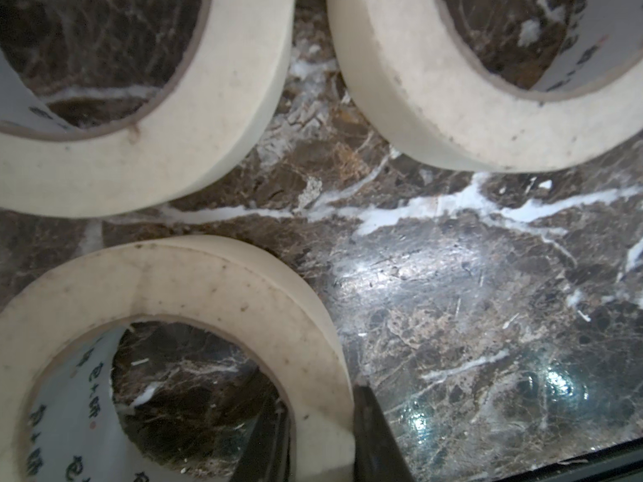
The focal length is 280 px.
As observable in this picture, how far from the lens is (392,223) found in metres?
0.120

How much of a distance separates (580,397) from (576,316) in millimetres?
51

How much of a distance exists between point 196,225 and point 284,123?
5.1 cm

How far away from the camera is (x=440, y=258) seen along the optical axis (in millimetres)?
127

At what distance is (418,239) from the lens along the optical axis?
124 mm

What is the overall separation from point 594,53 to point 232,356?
17.2 cm

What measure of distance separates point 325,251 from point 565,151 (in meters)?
0.085

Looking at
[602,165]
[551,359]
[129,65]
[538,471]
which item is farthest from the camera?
[538,471]

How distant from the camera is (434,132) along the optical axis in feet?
0.255

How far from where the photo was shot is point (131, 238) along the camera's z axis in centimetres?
10.8

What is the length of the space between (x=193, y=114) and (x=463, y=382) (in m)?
0.163

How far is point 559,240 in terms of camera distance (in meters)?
0.133

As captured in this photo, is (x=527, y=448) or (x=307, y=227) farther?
(x=527, y=448)

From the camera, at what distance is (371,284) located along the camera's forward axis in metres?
0.126

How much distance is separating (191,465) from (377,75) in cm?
17.7

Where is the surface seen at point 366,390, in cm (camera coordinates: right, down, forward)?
(1.5, 4.5, 9.0)

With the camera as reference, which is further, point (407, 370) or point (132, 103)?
point (407, 370)

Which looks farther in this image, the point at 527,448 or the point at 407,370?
the point at 527,448

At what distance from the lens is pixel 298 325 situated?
0.247 ft

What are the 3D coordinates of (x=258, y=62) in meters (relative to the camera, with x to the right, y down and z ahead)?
(-0.015, -0.041, 0.068)

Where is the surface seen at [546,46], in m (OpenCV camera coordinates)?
(0.089, -0.072, 0.111)

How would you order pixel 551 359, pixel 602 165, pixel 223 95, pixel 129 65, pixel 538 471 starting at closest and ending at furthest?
pixel 223 95 → pixel 129 65 → pixel 602 165 → pixel 551 359 → pixel 538 471

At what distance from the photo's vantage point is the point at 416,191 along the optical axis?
11.8 centimetres
